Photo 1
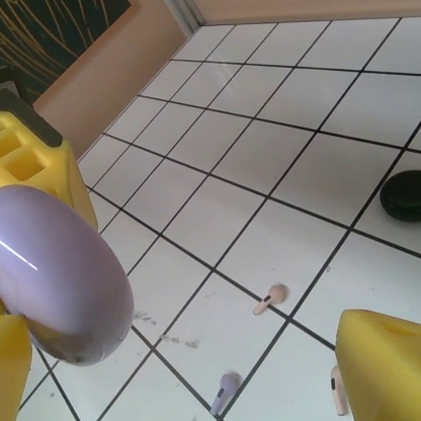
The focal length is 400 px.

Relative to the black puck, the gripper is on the left.
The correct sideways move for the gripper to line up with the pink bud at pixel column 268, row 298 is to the right.
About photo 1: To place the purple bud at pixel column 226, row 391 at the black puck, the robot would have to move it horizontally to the right in the image.
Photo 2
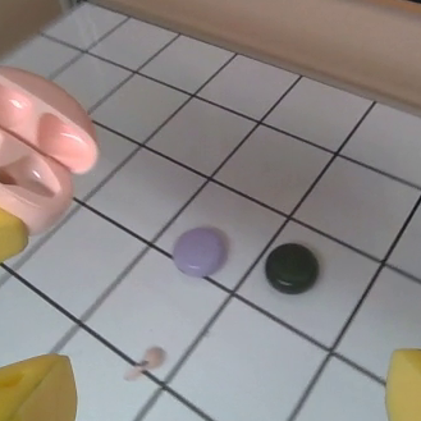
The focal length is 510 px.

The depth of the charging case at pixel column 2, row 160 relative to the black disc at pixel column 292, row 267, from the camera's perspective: closer.
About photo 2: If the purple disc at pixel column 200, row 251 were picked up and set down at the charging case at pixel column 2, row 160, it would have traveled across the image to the left.
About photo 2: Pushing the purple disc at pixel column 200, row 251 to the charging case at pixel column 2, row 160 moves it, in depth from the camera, closer
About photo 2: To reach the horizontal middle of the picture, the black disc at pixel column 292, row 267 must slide left.
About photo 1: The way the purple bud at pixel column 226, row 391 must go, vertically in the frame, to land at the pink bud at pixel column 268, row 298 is up.
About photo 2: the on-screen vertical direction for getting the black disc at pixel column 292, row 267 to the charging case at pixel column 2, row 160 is up
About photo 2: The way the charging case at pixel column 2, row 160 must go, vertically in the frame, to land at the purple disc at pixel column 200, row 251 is down.
